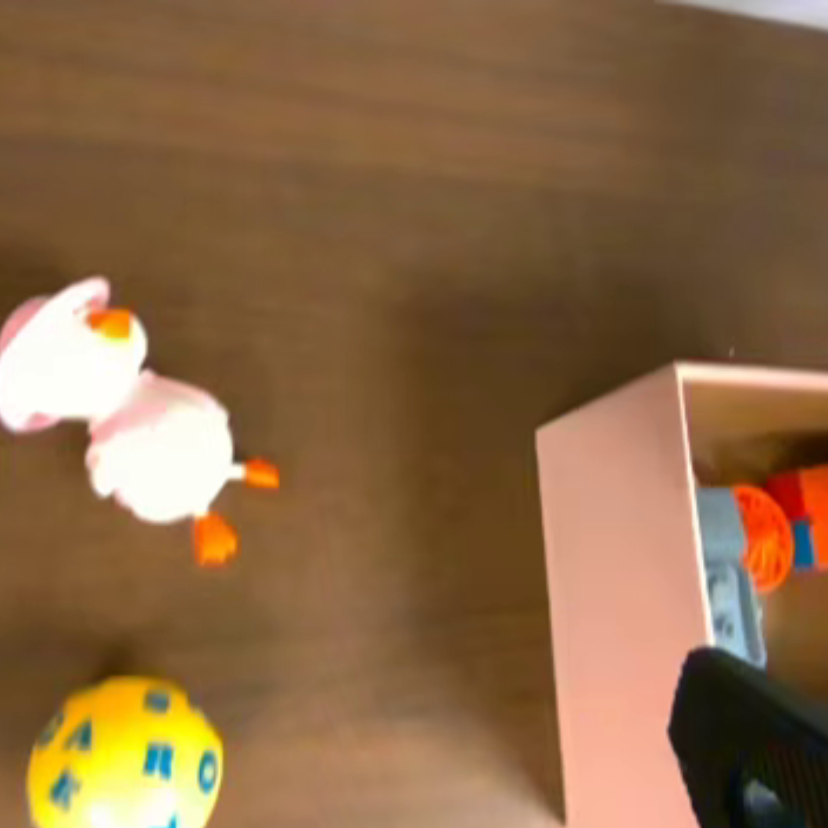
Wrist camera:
If this photo were rotated 180 degrees, which would then sit nearer the top edge, the pink toy or the yellow ball?
the yellow ball
Say the pink toy is blown leftward. Does it drift toward the middle or the edge of the image?
the edge
To grab the pink toy, should the gripper move toward the right or left side of the image?
left
If a horizontal line sweeps up the photo from its bottom edge, which would it touch first, the pink toy or the yellow ball?
the yellow ball
